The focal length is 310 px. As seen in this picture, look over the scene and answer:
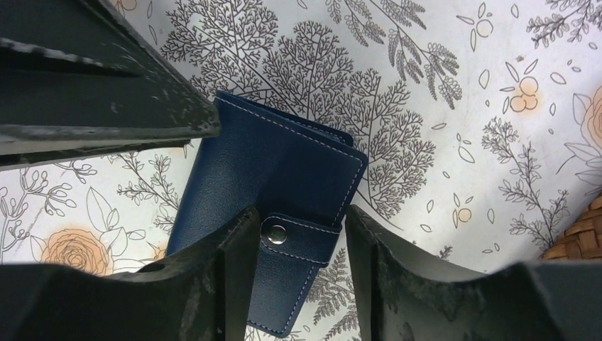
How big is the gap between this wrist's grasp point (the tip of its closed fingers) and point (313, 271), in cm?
3.1

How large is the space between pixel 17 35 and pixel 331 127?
11.9cm

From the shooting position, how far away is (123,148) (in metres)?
0.129

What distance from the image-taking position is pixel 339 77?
0.154 meters

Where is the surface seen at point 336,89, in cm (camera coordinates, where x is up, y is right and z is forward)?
(4.3, 1.6, 15.5)

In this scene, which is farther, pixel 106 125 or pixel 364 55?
pixel 364 55

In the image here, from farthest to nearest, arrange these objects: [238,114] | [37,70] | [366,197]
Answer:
[366,197]
[238,114]
[37,70]

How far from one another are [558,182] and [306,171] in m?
0.133

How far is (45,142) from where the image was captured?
7.7 centimetres

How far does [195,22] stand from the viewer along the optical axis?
0.152 m

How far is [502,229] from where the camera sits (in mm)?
163

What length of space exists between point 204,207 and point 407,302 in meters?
0.110

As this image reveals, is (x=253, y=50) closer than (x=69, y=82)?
No

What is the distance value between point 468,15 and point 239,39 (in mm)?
113

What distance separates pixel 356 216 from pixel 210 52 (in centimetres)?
10.8

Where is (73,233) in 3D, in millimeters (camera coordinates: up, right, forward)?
(-33, -129, 170)

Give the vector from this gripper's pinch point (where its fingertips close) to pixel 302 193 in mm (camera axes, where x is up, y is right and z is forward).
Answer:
(9, 0, -4)

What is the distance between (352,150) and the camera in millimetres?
142

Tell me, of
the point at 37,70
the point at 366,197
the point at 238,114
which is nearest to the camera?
the point at 37,70

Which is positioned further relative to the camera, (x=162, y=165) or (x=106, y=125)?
(x=162, y=165)

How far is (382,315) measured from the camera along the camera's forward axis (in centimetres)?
8.1

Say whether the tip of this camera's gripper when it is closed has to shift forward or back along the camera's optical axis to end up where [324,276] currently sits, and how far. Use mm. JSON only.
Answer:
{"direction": "forward", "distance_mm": 20}

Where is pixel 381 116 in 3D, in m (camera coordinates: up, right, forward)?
(0.029, 0.039, 0.156)

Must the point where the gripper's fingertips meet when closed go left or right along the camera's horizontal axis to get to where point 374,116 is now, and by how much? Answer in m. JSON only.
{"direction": "right", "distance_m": 0.037}

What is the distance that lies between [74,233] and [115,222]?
2.5cm

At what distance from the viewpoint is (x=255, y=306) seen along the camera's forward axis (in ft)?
0.505

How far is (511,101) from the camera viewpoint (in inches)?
6.05
